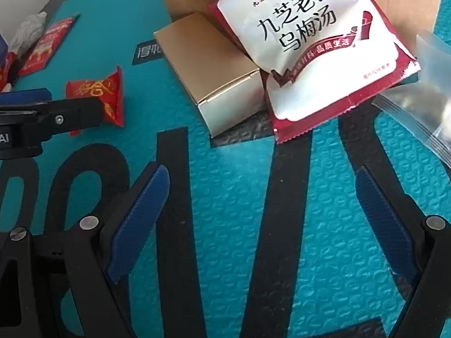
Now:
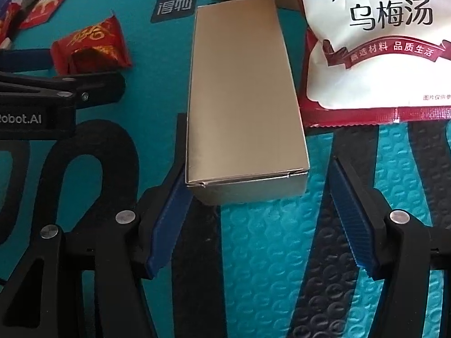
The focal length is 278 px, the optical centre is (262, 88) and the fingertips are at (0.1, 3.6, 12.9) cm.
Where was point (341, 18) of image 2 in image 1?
[276, 49]
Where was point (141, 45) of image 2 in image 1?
[127, 85]
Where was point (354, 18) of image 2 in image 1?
[284, 45]
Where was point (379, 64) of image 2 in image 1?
[314, 68]
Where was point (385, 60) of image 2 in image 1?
[317, 63]
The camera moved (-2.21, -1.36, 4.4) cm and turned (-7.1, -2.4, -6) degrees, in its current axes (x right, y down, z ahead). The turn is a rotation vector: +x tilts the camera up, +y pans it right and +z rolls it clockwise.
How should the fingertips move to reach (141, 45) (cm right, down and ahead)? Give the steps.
In image 1: (127, 85)
Lens distortion: too large to triangulate
Depth ~ 19.4 cm
Right of the camera ~ -9.1 cm
Down from the camera ~ -3.2 cm
Offset = (right, down, depth) - fingertips = (-9.1, -3.2, 19.4) - (0.1, 3.6, 12.9) = (-9.2, -6.8, 6.5) cm
Is that point where the fingertips would close? no
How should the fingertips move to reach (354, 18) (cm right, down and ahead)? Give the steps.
In image 1: (284, 45)
Lens distortion: too large to triangulate
Depth ~ 12.3 cm
Right of the camera ~ 4.3 cm
Down from the camera ~ -3.3 cm
Offset = (right, down, depth) - fingertips = (4.3, -3.3, 12.3) - (0.1, 3.6, 12.9) = (4.2, -6.9, -0.6) cm
Is that point where the fingertips would close? no
